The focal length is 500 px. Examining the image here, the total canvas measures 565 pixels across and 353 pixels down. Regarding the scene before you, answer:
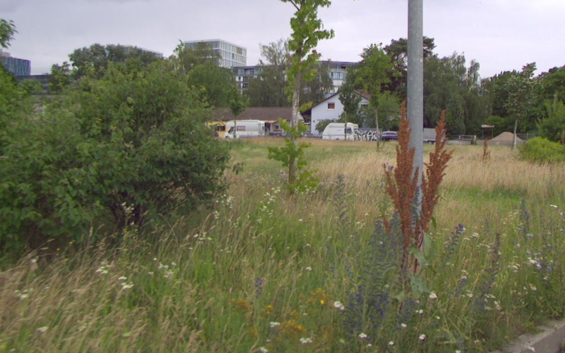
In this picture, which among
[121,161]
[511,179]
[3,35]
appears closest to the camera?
[121,161]

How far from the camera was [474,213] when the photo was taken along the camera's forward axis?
25.0 ft

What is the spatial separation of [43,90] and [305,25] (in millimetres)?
3413

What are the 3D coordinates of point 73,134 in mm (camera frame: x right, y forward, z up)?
(-1883, 4491, 370)

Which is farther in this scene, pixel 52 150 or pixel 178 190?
pixel 178 190

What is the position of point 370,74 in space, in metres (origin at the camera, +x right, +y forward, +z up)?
(4.54, 25.37, 5.07)

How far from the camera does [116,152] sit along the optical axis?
506 cm

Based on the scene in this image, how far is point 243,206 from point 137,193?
2.12 metres

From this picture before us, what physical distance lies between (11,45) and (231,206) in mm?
3148

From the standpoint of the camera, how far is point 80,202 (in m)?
4.55

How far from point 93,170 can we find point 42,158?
414 millimetres

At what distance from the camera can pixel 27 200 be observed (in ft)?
13.5

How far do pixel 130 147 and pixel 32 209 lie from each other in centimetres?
128

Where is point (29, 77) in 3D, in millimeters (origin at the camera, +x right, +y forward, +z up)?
(-2968, 5786, 1124)

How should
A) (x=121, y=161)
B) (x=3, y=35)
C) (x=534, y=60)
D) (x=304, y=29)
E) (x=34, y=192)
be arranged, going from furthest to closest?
1. (x=534, y=60)
2. (x=304, y=29)
3. (x=3, y=35)
4. (x=121, y=161)
5. (x=34, y=192)

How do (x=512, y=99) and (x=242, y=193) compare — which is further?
(x=512, y=99)

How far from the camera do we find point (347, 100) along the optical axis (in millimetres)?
48581

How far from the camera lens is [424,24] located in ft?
14.5

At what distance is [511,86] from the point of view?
3183 cm

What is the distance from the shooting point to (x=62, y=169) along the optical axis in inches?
169

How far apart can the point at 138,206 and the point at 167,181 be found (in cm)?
61

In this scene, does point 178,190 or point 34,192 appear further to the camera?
point 178,190

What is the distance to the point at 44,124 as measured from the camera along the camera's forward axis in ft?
14.1
